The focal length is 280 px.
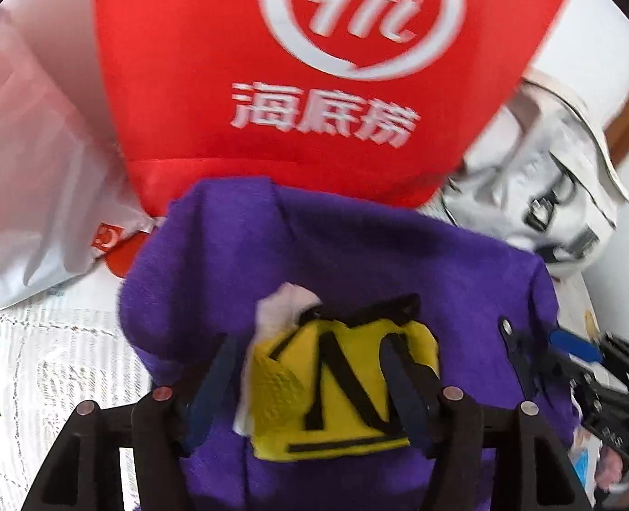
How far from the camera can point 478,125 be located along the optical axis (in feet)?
0.477

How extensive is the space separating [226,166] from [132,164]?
0.194ft

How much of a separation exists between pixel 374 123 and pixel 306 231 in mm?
80

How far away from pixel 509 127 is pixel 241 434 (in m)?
0.278

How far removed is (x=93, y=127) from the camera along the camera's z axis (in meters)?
0.114

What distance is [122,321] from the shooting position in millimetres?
97

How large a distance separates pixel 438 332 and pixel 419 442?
0.134 meters

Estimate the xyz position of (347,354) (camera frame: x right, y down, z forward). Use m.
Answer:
(0.018, 0.052, 0.140)

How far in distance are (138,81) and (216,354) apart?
0.124 meters

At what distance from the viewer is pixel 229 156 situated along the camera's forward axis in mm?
146

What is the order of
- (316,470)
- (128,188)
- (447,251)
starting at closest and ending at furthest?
(316,470)
(128,188)
(447,251)

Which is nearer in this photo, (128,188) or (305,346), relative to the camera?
(305,346)

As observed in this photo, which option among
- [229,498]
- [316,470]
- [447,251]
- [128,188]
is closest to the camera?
[229,498]

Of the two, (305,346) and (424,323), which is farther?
(424,323)

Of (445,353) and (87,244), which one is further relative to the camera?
(445,353)

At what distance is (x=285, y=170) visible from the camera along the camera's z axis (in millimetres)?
163

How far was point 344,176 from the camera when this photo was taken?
6.84 inches

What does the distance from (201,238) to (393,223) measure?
4.90 inches

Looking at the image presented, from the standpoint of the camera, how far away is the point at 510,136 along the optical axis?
0.172m

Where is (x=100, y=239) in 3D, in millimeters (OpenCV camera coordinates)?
(-140, -12, 145)

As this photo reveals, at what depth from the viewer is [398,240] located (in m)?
0.196

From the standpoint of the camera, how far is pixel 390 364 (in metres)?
0.098

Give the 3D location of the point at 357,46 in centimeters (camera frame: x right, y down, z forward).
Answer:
(2.0, -9.2, 9.7)
